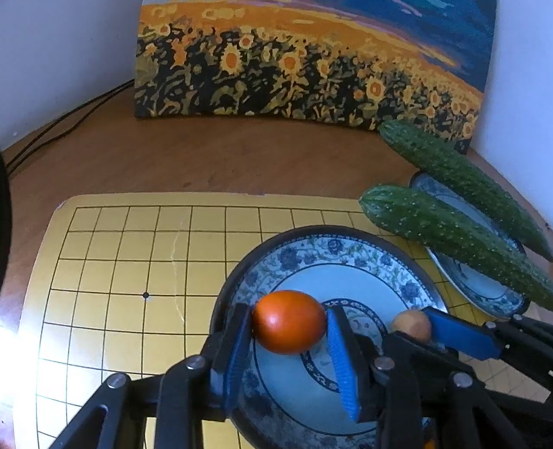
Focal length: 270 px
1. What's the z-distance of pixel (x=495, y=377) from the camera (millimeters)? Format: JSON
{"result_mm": 130}
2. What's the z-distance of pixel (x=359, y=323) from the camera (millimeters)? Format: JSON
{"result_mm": 143}
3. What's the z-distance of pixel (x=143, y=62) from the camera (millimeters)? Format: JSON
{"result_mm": 217}
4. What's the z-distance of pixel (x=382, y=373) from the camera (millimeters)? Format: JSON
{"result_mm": 69}
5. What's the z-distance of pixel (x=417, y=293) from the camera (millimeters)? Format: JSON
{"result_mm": 158}
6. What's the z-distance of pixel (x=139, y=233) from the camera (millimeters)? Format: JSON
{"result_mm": 160}
